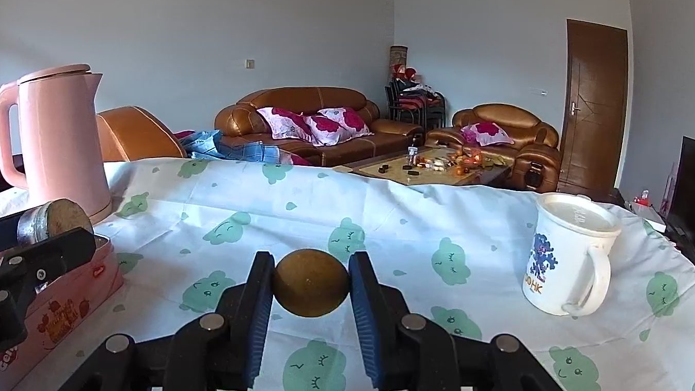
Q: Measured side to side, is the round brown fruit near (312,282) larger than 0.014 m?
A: yes
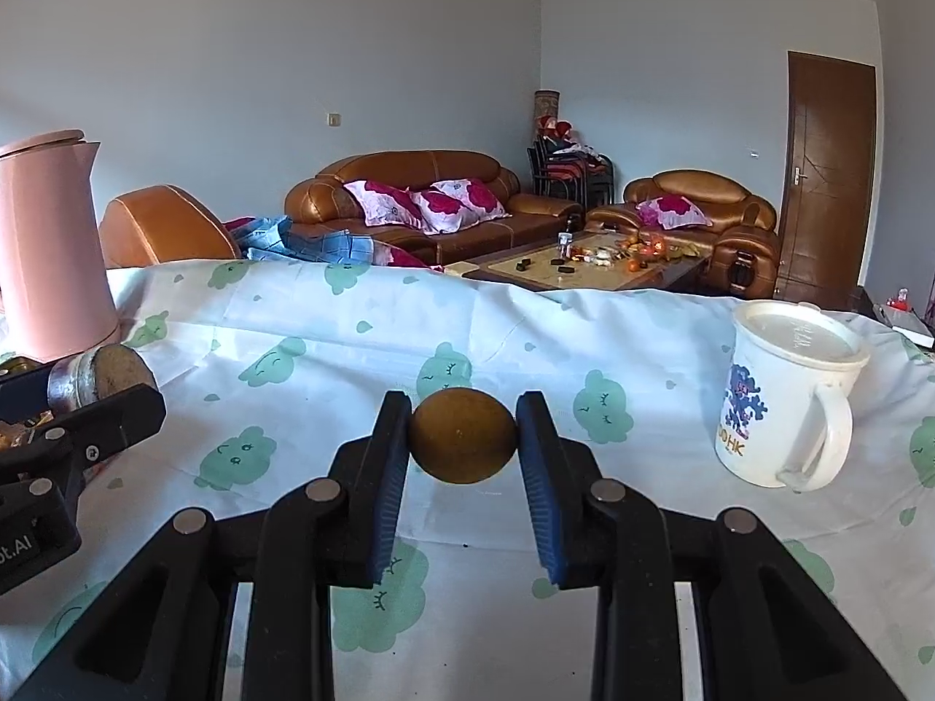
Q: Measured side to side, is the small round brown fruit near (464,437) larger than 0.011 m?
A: yes
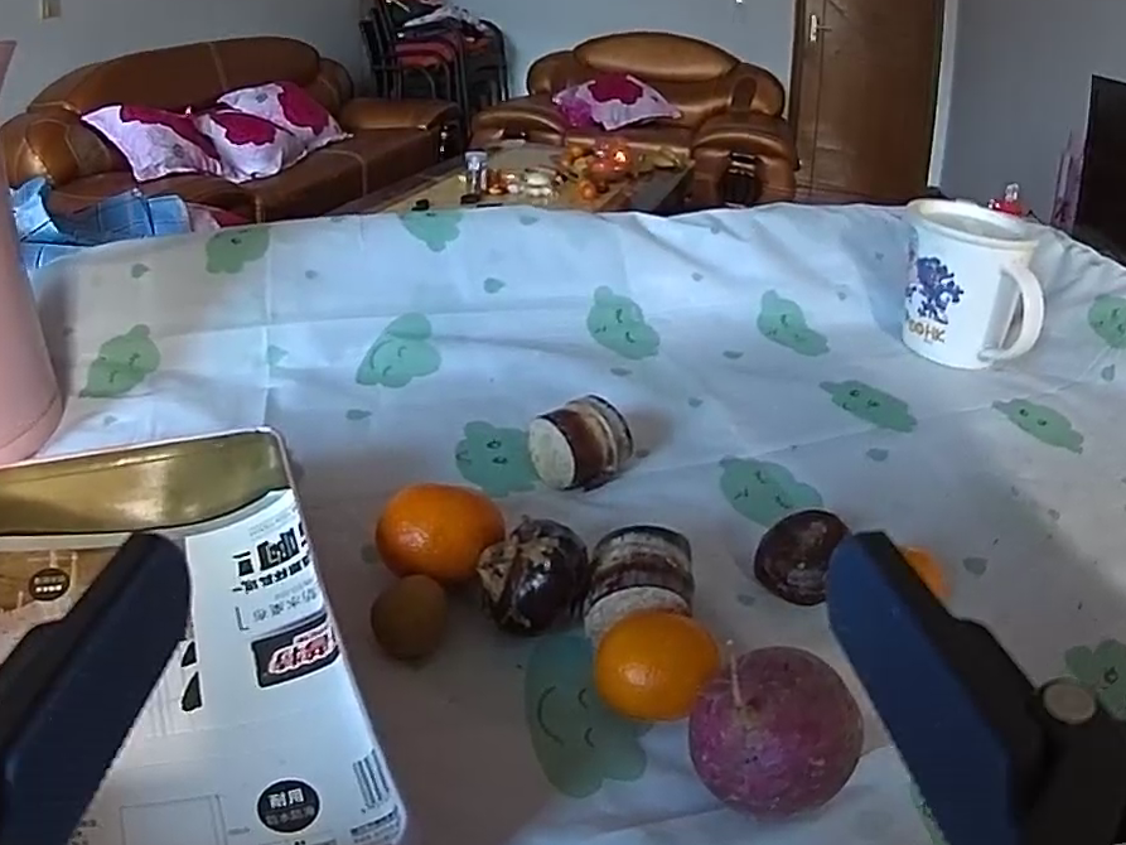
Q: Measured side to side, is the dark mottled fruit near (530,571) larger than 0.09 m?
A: no
